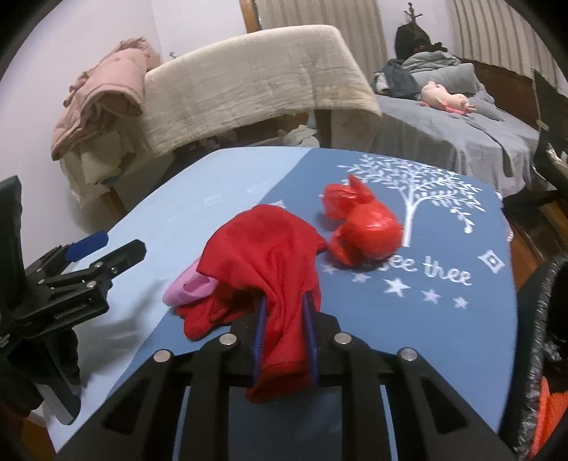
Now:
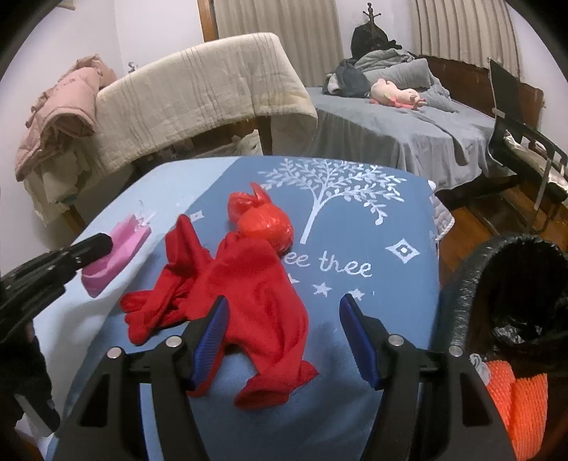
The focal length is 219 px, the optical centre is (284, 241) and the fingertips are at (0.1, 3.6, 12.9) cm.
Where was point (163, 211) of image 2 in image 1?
[231, 197]
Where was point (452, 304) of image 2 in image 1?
[532, 315]
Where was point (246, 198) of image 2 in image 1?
[350, 192]
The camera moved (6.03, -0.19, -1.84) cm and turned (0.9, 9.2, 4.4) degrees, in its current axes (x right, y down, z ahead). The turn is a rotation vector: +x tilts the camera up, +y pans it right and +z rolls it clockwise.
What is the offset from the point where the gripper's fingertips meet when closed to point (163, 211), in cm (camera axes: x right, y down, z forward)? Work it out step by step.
Match in image 1: (231, 197)
Lens distortion: too large to triangulate
Estimated depth ≈ 28.6 cm
Right of the camera ≈ -17.9 cm
Down from the camera ≈ -4.4 cm
From the fingertips = (right, down, depth) - fingertips = (-17.9, -4.4, 28.6) - (0.1, 3.6, 12.9) = (-18.0, -8.0, 15.7) cm
Between the fingers? no
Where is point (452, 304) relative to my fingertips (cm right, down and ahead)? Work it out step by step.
Match in image 1: (532, 315)
Lens distortion: too large to triangulate
Estimated depth ≈ 12.0 cm
Right of the camera ≈ 12.4 cm
Down from the camera ≈ 4.6 cm
From the fingertips = (right, down, depth) - fingertips = (12.4, 4.6, 12.0) - (0.1, 3.6, 12.9) = (12.3, 1.0, -0.9) cm
Between the fingers? no
